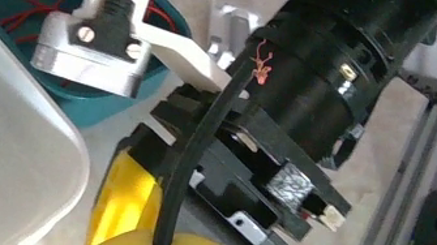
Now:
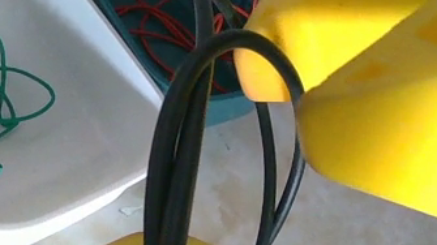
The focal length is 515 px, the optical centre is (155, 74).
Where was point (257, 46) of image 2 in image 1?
moved
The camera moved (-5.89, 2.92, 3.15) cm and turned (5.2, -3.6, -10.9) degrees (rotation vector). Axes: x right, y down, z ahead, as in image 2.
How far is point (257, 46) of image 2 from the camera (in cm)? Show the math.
Match in image 1: it moved, so can't triangulate
Depth by eye: about 9.8 cm
